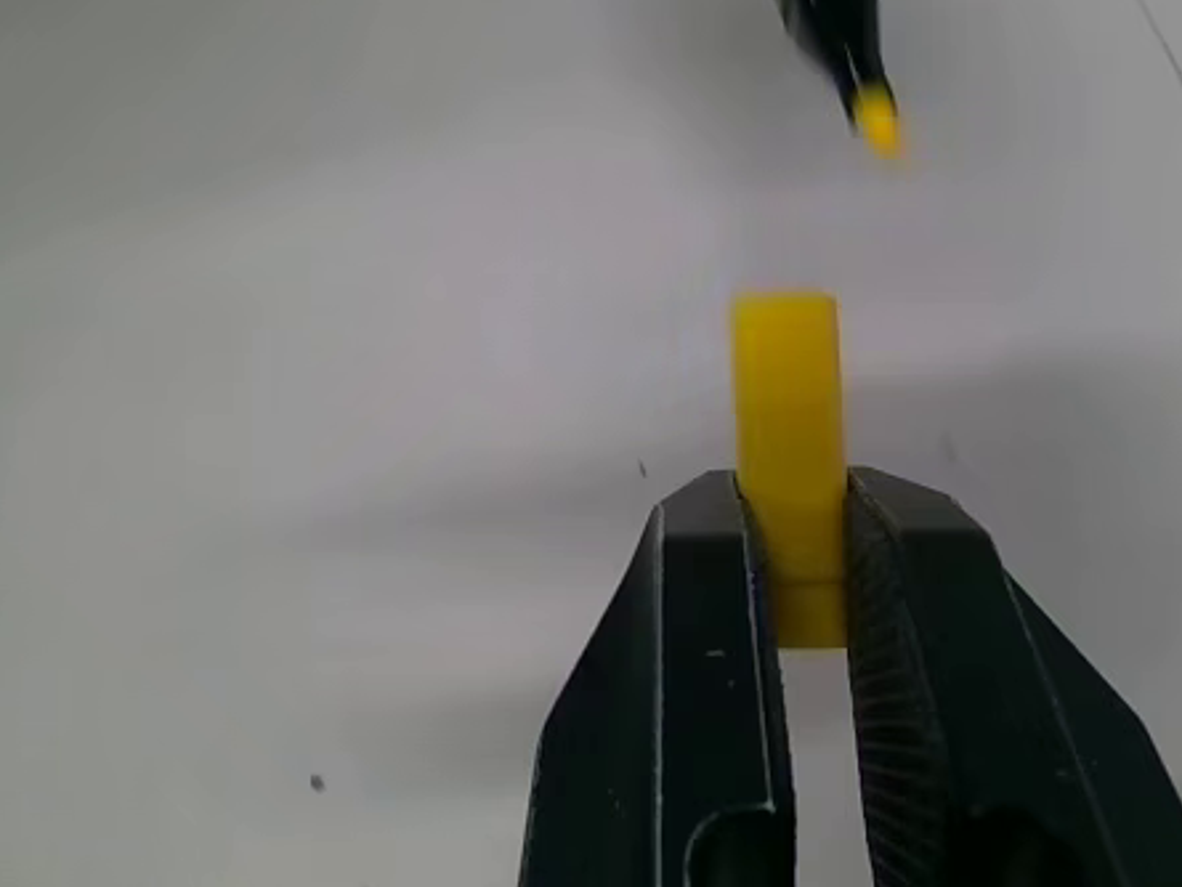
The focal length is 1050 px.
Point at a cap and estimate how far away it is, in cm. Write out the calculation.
Location: (784, 434)
Edge pixels: (785, 294), (798, 647)
Span in the image = √((798 − 785)² + (647 − 294)²) = 353 px
True span ≈ 3.1 cm
Distance from the camera = focal length × true span / span in the image = 1050 × 3.1 / 353 = 9.2 cm
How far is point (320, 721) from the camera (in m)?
0.163
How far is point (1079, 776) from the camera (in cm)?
6.2
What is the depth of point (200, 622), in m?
0.167
